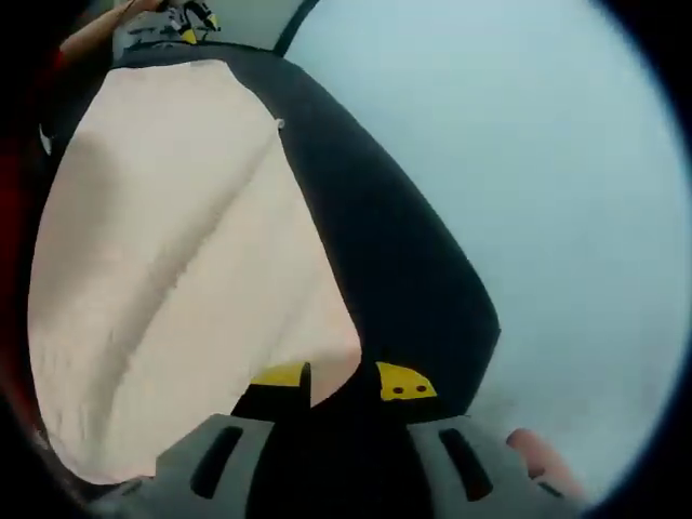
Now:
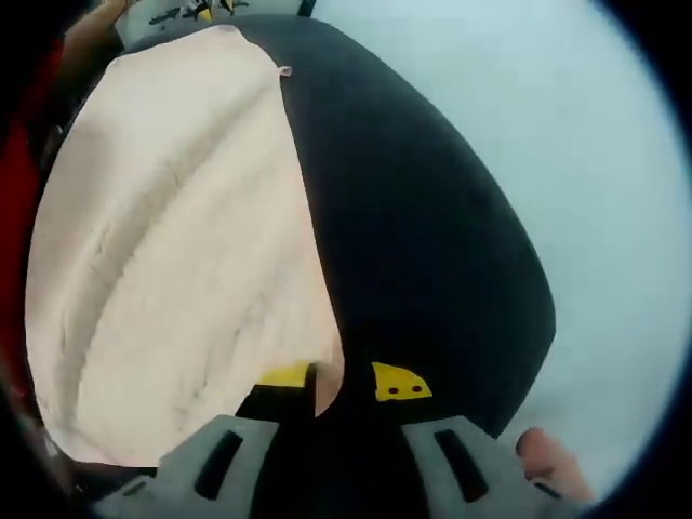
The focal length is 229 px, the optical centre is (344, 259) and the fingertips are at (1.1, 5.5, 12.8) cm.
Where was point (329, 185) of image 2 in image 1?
[332, 220]
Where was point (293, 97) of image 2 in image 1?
[292, 151]
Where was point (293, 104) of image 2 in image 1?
[293, 156]
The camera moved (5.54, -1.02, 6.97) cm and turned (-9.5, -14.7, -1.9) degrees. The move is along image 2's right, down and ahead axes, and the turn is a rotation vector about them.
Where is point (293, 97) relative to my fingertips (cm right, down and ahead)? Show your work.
In image 1: (292, 151)
Lens distortion: too large to triangulate
Depth by eye ~ 20.8 cm
Right of the camera ~ -5.8 cm
Down from the camera ~ -18.3 cm
From the fingertips = (right, down, depth) - fingertips = (-5.8, -18.3, 20.8) - (1.1, 5.5, 12.8) = (-6.9, -23.8, 8.0) cm
Would the fingertips close on that exact spot? no
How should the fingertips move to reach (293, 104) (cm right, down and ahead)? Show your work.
In image 1: (293, 156)
Lens distortion: too large to triangulate
Depth by eye ~ 20.3 cm
Right of the camera ~ -5.5 cm
Down from the camera ~ -16.8 cm
From the fingertips = (right, down, depth) - fingertips = (-5.5, -16.8, 20.3) - (1.1, 5.5, 12.8) = (-6.6, -22.3, 7.5) cm
Would the fingertips close on that exact spot? no
